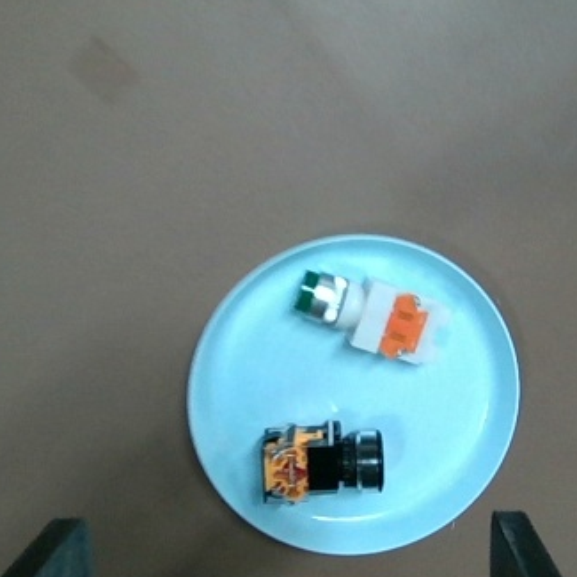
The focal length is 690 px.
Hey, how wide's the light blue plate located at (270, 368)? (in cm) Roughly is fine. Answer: Roughly 18 centimeters.
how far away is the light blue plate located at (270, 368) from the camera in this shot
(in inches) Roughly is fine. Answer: Roughly 15 inches.
